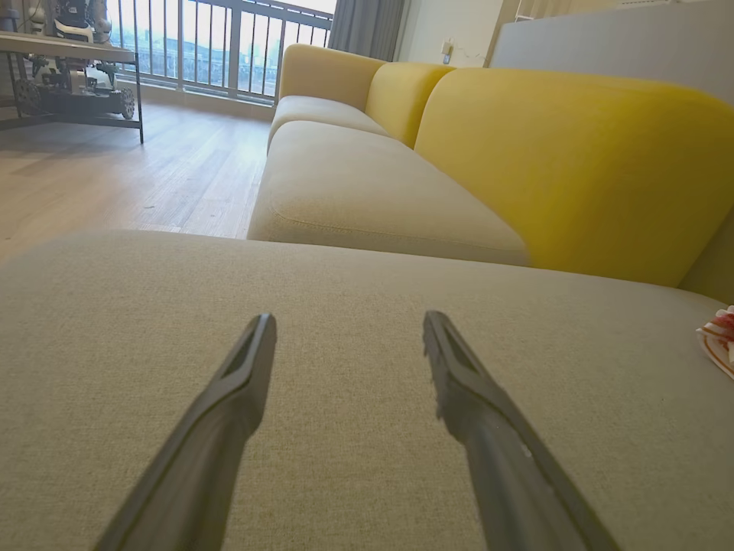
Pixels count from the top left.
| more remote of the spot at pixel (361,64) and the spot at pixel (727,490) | the spot at pixel (361,64) |
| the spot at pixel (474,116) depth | 119 cm |
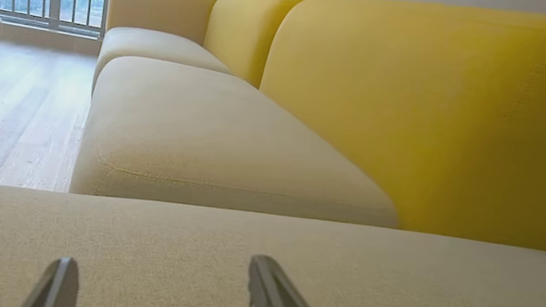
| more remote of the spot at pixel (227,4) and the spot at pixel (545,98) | the spot at pixel (227,4) |
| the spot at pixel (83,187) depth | 65 cm |
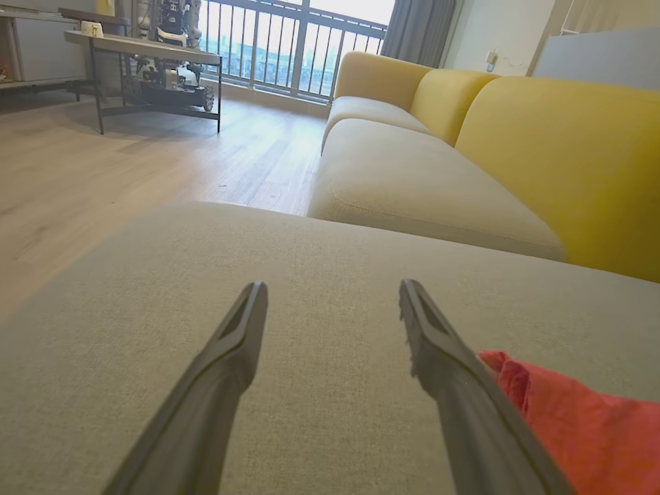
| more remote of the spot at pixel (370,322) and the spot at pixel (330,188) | the spot at pixel (330,188) |
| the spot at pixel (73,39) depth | 164 cm |
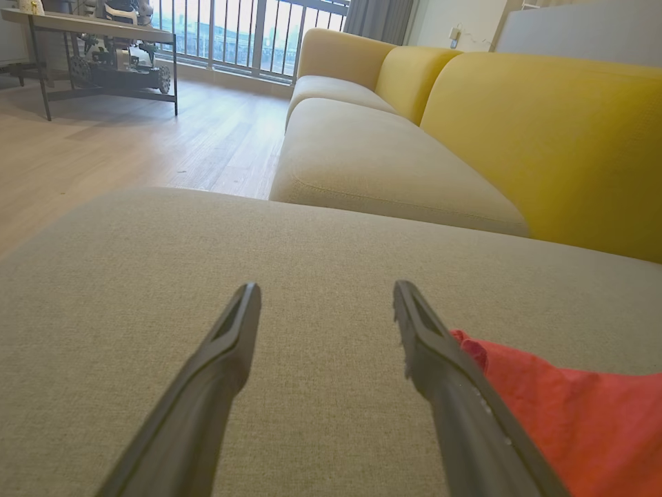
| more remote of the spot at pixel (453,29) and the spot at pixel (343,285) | the spot at pixel (453,29) |
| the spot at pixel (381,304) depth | 30 cm |
